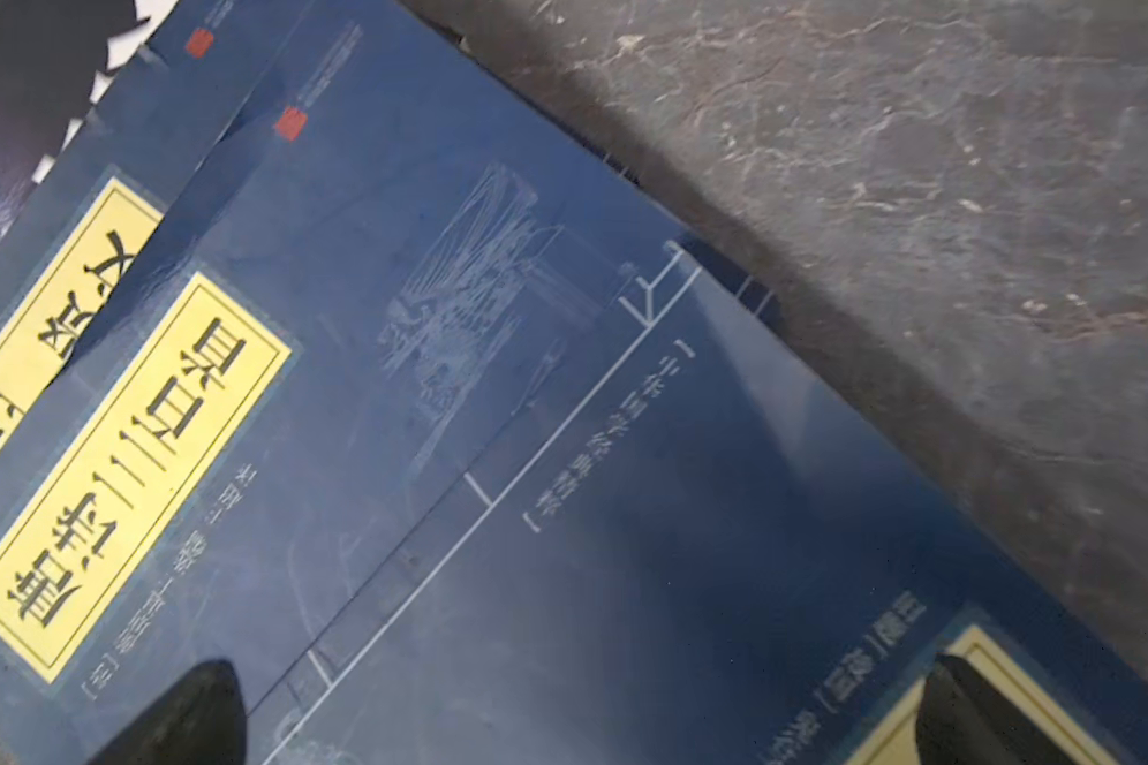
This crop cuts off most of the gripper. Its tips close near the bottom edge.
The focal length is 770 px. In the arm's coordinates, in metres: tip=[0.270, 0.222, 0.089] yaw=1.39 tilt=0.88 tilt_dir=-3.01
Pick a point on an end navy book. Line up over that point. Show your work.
End navy book: at (755, 543)
Spot straight below the gripper: (694, 676)
Error right in the picture: about 0.013 m
Error up in the picture: about 0.022 m
Picture right, in the arm's axes = (cos(yaw), sin(yaw)) = (cos(1.39), sin(1.39)) = (0.180, 0.984)
Picture up, in the arm's axes = (-sin(yaw), cos(yaw)) = (-0.984, 0.180)
Move = error right * picture right + error up * picture up = 0.013 * (0.180, 0.984) + 0.022 * (-0.984, 0.180) = (-0.019, 0.017) m
New position = tip + move = (0.270, 0.222) + (-0.019, 0.017) = (0.251, 0.239) m
Distance to move = sqrt((-0.019)^2 + 0.017^2) = 0.025 m
Already lined up (within 0.02 m)? 0.025 >= 0.02, so no
